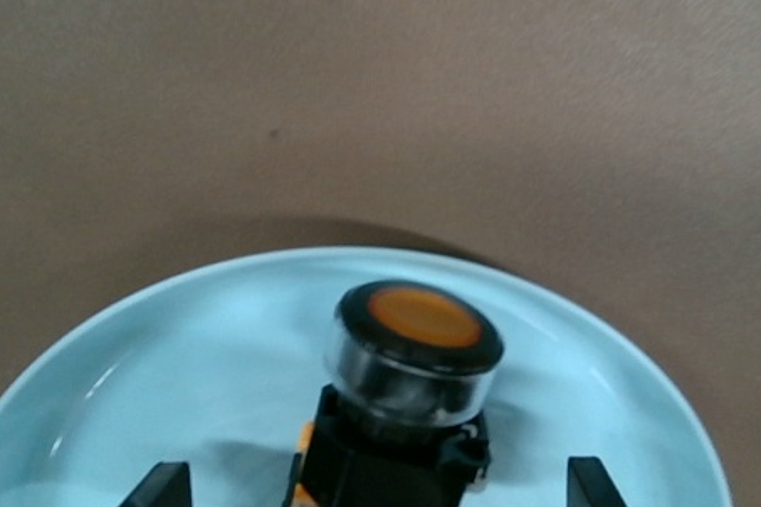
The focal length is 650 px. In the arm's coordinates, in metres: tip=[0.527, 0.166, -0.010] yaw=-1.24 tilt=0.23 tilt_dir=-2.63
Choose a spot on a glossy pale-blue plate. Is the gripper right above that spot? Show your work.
Glossy pale-blue plate: pixel (135, 388)
Where the gripper would land: (382, 474)
Offset right in the image ~ -0.058 m
Offset up in the image ~ 0.027 m
Image right, in the arm's axes = (cos(yaw), sin(yaw)) = (cos(-1.24), sin(-1.24)) = (0.325, -0.946)
Image up, in the arm's axes = (-sin(yaw), cos(yaw)) = (0.946, 0.325)
Move = offset right * image right + offset up * image up = -0.058 * (0.325, -0.946) + 0.027 * (0.946, 0.325) = (0.007, 0.064) m
Goal = tip + move = (0.527, 0.166) + (0.007, 0.064) = (0.534, 0.230) m
Length of the move = sqrt(0.007**2 + 0.064**2) = 0.064 m
Lined up (within 0.02 m)? 0.064 >= 0.02, so no
